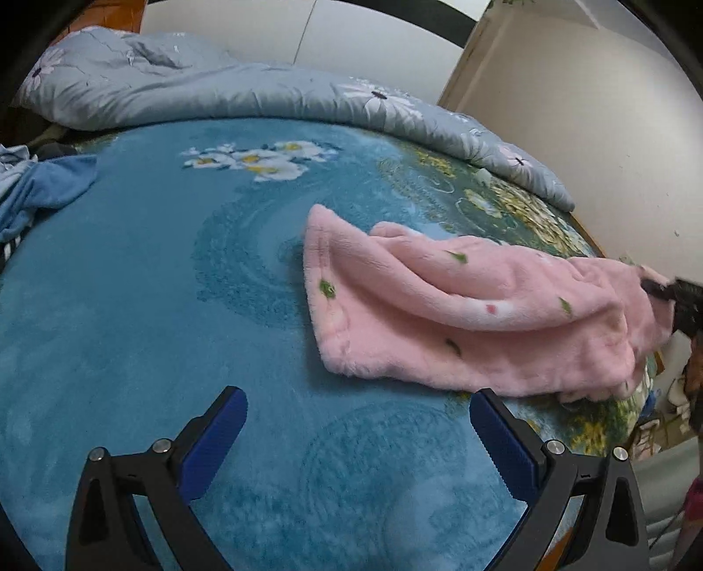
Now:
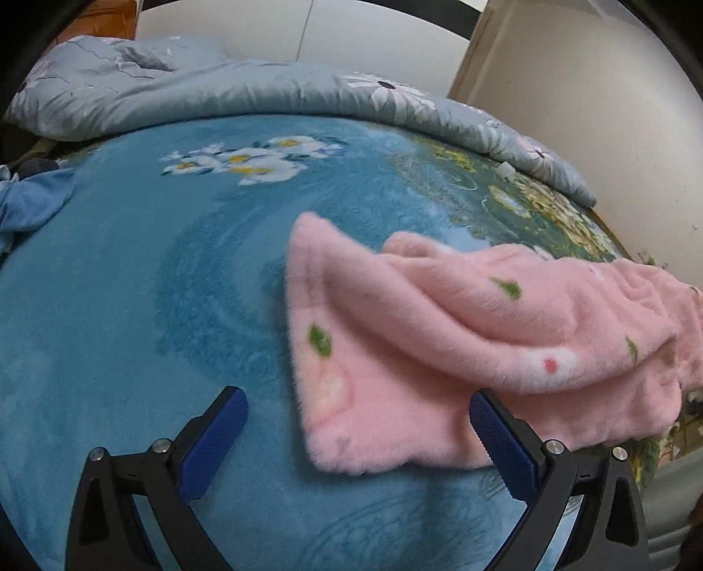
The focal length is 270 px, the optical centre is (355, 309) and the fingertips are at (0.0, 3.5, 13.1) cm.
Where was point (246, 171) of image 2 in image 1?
[258, 170]
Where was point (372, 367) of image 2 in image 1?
[362, 307]
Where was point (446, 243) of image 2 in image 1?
[419, 231]
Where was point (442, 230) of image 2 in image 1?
[418, 224]
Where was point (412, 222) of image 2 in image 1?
[393, 217]
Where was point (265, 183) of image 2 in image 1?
[276, 181]
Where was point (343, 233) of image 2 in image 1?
[343, 219]
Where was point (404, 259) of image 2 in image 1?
[385, 238]
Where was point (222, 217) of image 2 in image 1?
[243, 206]
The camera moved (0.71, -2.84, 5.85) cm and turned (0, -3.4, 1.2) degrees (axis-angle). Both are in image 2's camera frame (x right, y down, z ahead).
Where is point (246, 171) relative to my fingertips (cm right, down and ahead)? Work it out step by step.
Same point in image 1: (258, 170)
Lens distortion: significant, but it mostly cancels in the depth
With the camera's turn undone = (258, 170) rotated by (0, 3.4, -1.2) degrees = (273, 175)
Parallax in x = 273 - 246 = 27 px
Pixels from centre = 273 - 355 = -82 px
Depth = (focal length × move right - pixels from centre × move ahead) / parallax = (270 × 0.71 - (-82) × 5.85) / 27 = (191.7 - (-479.7)) / 27 = 671.4 / 27 = 24.9 cm
Right of the camera ≈ -11.8 cm
Down from the camera ≈ -15.1 cm
Offset = (right, down, depth) - fingertips = (-11.8, -15.1, 24.9) - (0.0, 3.5, 13.1) = (-11.8, -18.6, 11.8) cm
Is that point where the fingertips would close? no
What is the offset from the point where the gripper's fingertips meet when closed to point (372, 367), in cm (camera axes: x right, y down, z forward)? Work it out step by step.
Same point in image 1: (362, 307)
Lens distortion: small
With the camera's turn undone = (362, 307) rotated by (0, 3.4, -1.2) degrees = (378, 307)
Parallax in y = 307 - 367 = -60 px
Pixels from centre = 307 - 309 = -2 px
Depth = (focal length × move down - pixels from centre × move ahead) / parallax = (270 × (-2.84) - (-2) × 5.85) / (-60) = (-766.8 - (-11.7)) / (-60) = -755.1 / (-60) = 12.6 cm
Right of the camera = (x - centre x) × depth / focal length = (372 - 355) × 12.6 / 270 = 0.8 cm
Down from the camera = (y - centre y) × depth / focal length = (367 - 309) × 12.6 / 270 = 2.7 cm
Offset = (right, down, depth) - fingertips = (0.8, 2.7, 12.6) - (0.0, 3.5, 13.1) = (0.8, -0.8, -0.5) cm
Is that point where the fingertips would close? yes
